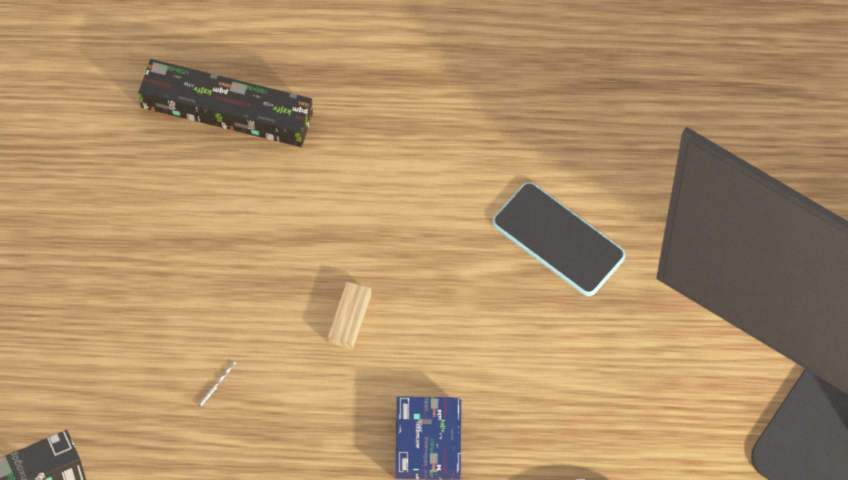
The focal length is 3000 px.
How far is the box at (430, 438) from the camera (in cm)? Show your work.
Real span ≈ 6.9 cm
Endpoints: (396, 438), (460, 438)
Span in the image = 460 - 396 = 64 px
Depth = focal length × real span / span in the image = 3000 × 6.9 / 64 = 323.4 cm
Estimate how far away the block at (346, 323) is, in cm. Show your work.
Real span ≈ 7.3 cm
Endpoints: (339, 345), (359, 285)
Span in the image = √((359 - 339)² + (345 - 285)²) = 63 px
Depth = focal length × real span / span in the image = 3000 × 7.3 / 63 = 347.6 cm
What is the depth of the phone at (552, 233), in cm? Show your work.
Real span ≈ 14.4 cm
Endpoints: (508, 201), (609, 276)
Span in the image = √((609 - 508)² + (276 - 201)²) = 126 px
Depth = focal length × real span / span in the image = 3000 × 14.4 / 126 = 342.9 cm
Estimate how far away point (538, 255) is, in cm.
334.4
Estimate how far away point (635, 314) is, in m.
3.324
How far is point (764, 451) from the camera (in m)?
3.246
